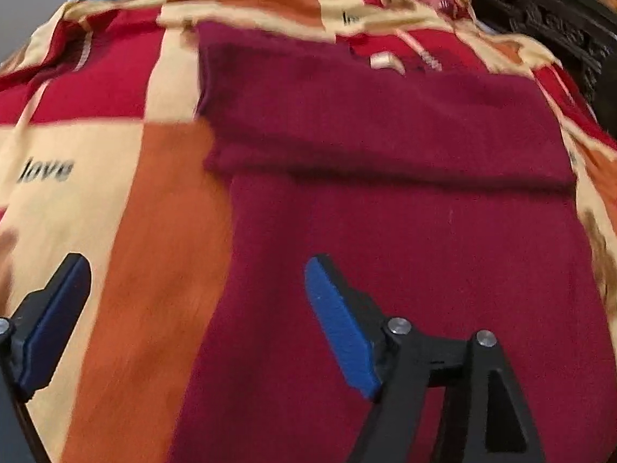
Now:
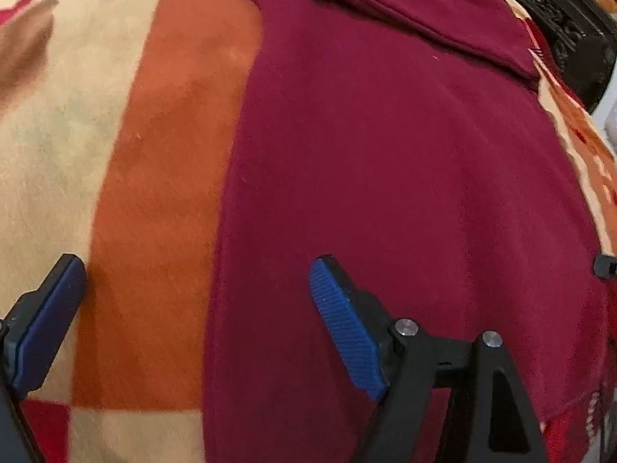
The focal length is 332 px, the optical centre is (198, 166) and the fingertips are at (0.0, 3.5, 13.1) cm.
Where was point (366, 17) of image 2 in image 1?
[362, 182]
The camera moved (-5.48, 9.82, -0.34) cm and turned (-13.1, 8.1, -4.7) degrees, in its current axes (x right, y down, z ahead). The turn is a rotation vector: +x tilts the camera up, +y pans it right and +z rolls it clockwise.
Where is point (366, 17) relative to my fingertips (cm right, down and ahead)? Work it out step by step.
Match in image 1: (362, 182)
Lens distortion: too large to triangulate
Depth ~ 23.3 cm
Right of the camera ~ 14.1 cm
Down from the camera ~ -12.6 cm
Offset = (right, down, depth) - fingertips = (14.1, -12.6, 23.3) - (0.0, 3.5, 13.1) = (14.1, -16.1, 10.2) cm
Is that point where the fingertips would close? no
